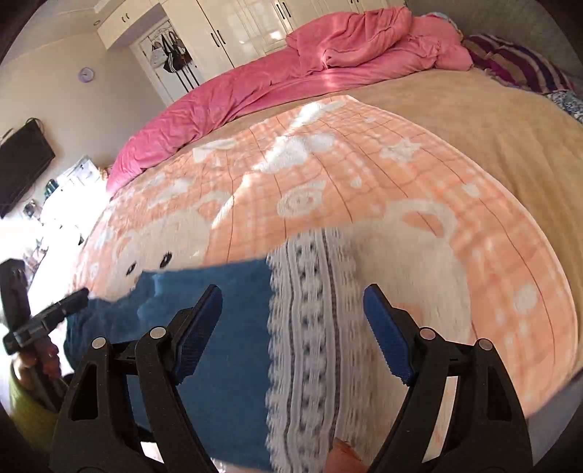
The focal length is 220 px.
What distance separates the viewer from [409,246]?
17.6 cm

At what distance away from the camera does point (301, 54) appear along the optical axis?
617mm

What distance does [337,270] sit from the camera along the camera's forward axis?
0.16 metres

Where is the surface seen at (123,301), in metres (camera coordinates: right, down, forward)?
(-0.257, 0.106, 0.261)

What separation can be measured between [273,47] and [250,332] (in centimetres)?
274.9

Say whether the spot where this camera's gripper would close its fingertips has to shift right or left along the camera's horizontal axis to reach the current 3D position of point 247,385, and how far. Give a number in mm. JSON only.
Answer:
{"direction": "left", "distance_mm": 36}

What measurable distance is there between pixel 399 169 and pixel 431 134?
0.11m

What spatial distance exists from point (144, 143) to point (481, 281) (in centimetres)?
111.6

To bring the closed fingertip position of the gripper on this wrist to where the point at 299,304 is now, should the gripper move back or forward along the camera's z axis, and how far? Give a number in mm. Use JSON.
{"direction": "forward", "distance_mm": 24}

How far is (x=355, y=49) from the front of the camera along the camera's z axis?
498 mm

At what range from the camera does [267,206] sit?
0.991ft

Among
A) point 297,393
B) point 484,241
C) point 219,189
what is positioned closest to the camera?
point 297,393

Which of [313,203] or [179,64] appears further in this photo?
[179,64]

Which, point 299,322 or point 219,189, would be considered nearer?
point 299,322

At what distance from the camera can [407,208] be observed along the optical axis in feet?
0.68

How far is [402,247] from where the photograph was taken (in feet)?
0.59

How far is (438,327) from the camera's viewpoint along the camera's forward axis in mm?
122

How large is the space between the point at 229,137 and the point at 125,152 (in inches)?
28.71

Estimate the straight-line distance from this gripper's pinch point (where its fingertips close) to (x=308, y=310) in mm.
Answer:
27

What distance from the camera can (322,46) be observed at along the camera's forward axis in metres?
0.54

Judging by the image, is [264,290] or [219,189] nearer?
[264,290]

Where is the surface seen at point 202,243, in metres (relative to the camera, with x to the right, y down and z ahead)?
(-0.126, 0.016, 0.304)

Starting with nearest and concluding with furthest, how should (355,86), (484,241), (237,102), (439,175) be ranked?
(484,241) < (439,175) < (355,86) < (237,102)

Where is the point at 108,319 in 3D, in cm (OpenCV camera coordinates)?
(-29.5, 14.0, 25.1)

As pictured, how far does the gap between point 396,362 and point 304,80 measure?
752mm

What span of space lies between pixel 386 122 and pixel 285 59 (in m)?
0.57

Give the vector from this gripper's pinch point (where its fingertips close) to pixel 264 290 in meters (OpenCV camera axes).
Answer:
(-0.024, 0.014, 0.060)
